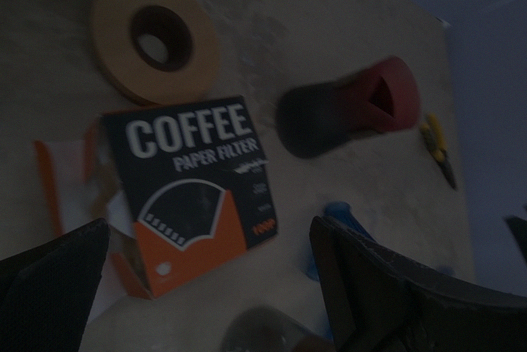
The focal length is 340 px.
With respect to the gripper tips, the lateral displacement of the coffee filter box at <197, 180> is 2.0 cm left.
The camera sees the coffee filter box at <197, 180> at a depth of 26.4 cm.
